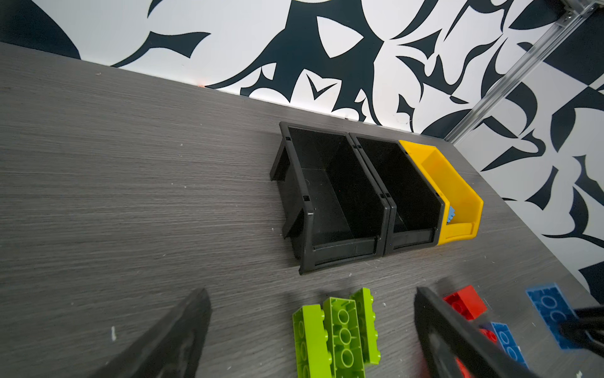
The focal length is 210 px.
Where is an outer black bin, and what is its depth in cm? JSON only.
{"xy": [336, 206], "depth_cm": 34.8}
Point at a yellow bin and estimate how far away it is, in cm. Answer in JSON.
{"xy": [458, 196], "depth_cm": 40.7}
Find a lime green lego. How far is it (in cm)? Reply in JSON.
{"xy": [344, 349], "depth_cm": 20.0}
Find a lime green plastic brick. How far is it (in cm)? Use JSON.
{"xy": [361, 297], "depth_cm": 23.4}
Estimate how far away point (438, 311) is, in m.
0.08
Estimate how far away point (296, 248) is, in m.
0.26
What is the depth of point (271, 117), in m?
0.45
